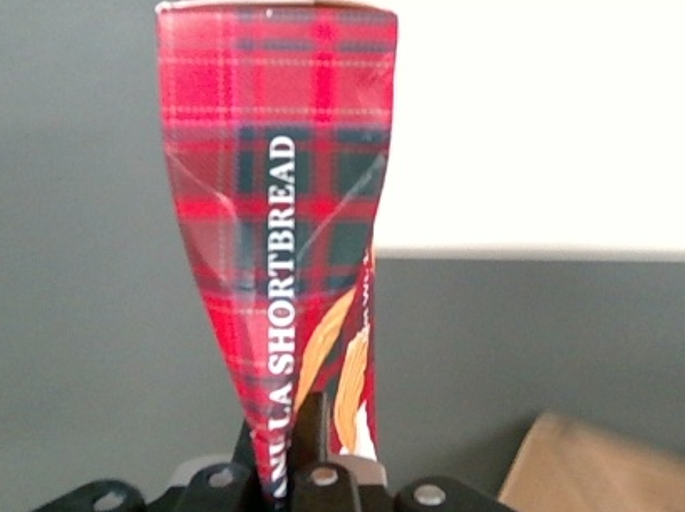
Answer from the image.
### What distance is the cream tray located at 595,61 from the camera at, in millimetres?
466 millimetres.

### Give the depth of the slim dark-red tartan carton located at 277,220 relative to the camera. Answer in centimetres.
11.3 centimetres.

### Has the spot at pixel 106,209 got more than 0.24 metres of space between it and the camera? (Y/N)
Y.

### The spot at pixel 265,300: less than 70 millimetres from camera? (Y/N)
N.

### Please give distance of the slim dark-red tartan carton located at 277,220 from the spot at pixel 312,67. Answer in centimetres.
2.7 centimetres.

